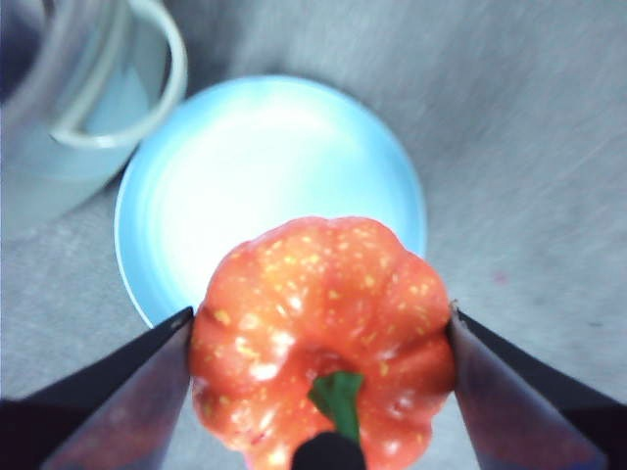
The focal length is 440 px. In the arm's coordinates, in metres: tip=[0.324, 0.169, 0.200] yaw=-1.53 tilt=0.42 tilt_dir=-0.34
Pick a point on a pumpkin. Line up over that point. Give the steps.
Pumpkin: at (322, 338)
Going straight down, the gripper lands at: (320, 318)
Error right in the image ≈ -0.004 m
Error up in the image ≈ 0.000 m
Image right, in the arm's axes = (cos(yaw), sin(yaw)) = (cos(-1.53), sin(-1.53)) = (0.041, -0.999)
Image up, in the arm's axes = (-sin(yaw), cos(yaw)) = (0.999, 0.041)
Move = error right · image right + error up · image up = -0.004 · (0.041, -0.999) + 0.000 · (0.999, 0.041) = (0.000, 0.004) m
New position = tip + move = (0.324, 0.169) + (0.000, 0.004) = (0.324, 0.173) m
Distance to move = √(0.000² + 0.004²) = 0.004 m
Lined up already (within 0.02 m)? 0.004 < 0.02, so yes
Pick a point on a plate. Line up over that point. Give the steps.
Plate: at (273, 186)
Going straight down, the gripper lands at: (320, 318)
Error right in the image ≈ -0.004 m
Error up in the image ≈ 0.061 m
Image right, in the arm's axes = (cos(yaw), sin(yaw)) = (cos(-1.53), sin(-1.53)) = (0.041, -0.999)
Image up, in the arm's axes = (-sin(yaw), cos(yaw)) = (0.999, 0.041)
Move = error right · image right + error up · image up = -0.004 · (0.041, -0.999) + 0.061 · (0.999, 0.041) = (0.061, 0.006) m
New position = tip + move = (0.324, 0.169) + (0.061, 0.006) = (0.385, 0.175) m
Distance to move = √(0.061² + 0.006²) = 0.061 m
Lined up already (within 0.02 m)? 0.061 ≥ 0.02, so no
